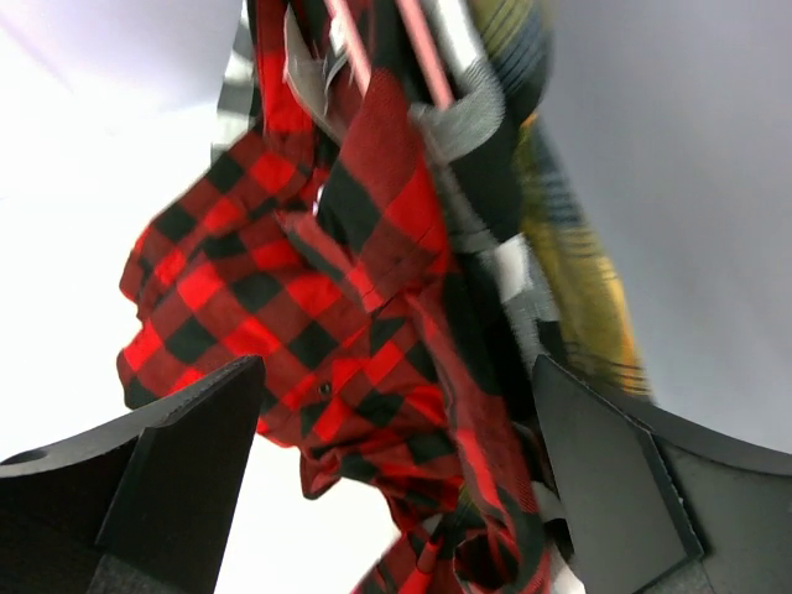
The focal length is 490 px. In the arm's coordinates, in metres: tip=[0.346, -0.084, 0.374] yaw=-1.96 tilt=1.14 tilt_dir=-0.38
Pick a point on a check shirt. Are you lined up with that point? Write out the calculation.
Check shirt: at (366, 426)
Going straight down, the gripper lands at: (414, 414)
Error right in the image ~ -0.046 m
Error up in the image ~ -0.010 m
Image right, in the arm's axes = (cos(yaw), sin(yaw)) = (cos(-1.96), sin(-1.96)) = (-0.379, -0.925)
Image up, in the arm's axes = (-sin(yaw), cos(yaw)) = (0.925, -0.379)
Move = error right * image right + error up * image up = -0.046 * (-0.379, -0.925) + (-0.010) * (0.925, -0.379) = (0.008, 0.046) m
Target = tip + move = (0.346, -0.084) + (0.008, 0.046) = (0.354, -0.038) m
Distance to move = sqrt(0.008**2 + 0.046**2) = 0.047 m
Lined up (within 0.02 m)? 0.047 >= 0.02, so no
